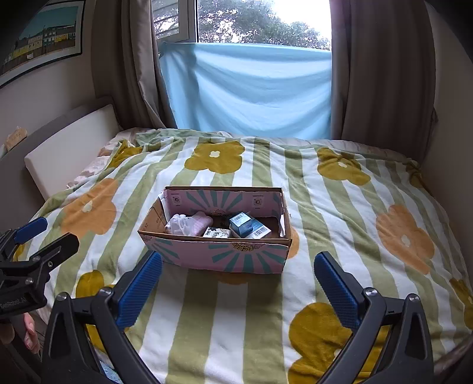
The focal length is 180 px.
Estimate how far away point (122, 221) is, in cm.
48.3
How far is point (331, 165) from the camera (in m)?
0.670
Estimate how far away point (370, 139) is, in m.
0.822
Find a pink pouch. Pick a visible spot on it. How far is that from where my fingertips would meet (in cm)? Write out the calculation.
Where the fingertips would meet: pixel (237, 252), depth ≈ 12.9 cm
Pink pouch: pixel (201, 224), depth ≈ 44.9 cm
Ahead = object depth - fingertip depth = 44.9 - 12.9 = 32.0 cm
Right of the fingertips ≈ -8.9 cm
Down from the fingertips ≈ 1.9 cm
Total distance = √(ahead² + right² + down²) = √(32.0² + (-8.9)² + 1.9²) = 33.3 cm
